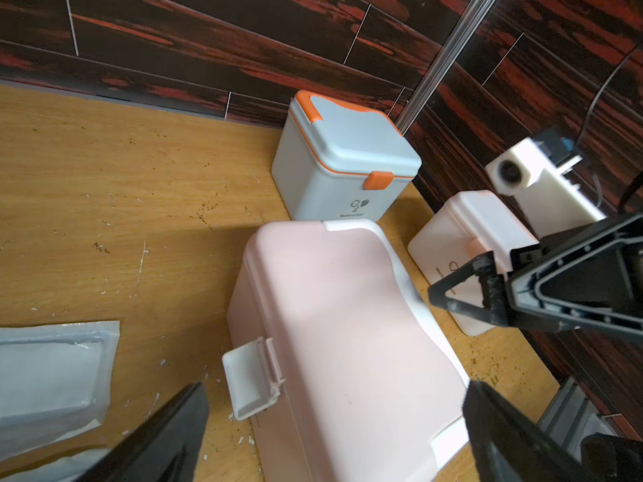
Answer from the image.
checking depth order, point (25, 156) or point (537, 223) nearer the camera?
Answer: Point (537, 223), I think.
From this vantage point, how far off is point (20, 438)?
Answer: Depth: 210mm.
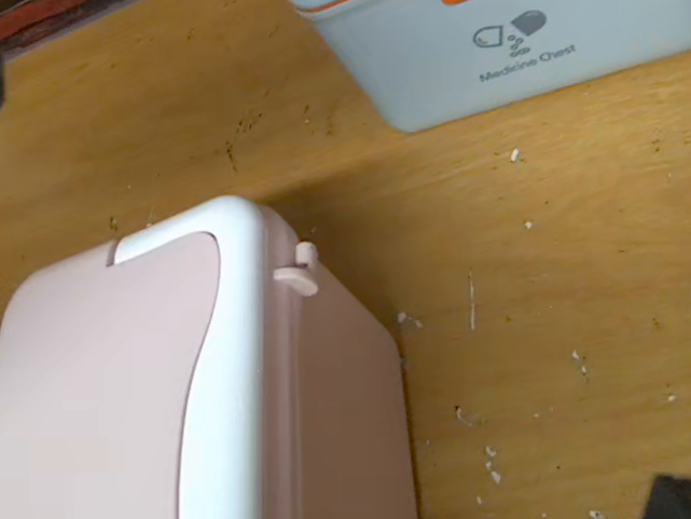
checking depth order, point (157, 132) or point (83, 272) nearer the camera?
Answer: Point (83, 272), I think.
From this vantage point, how far off is point (51, 449)?
Answer: Depth: 319mm.
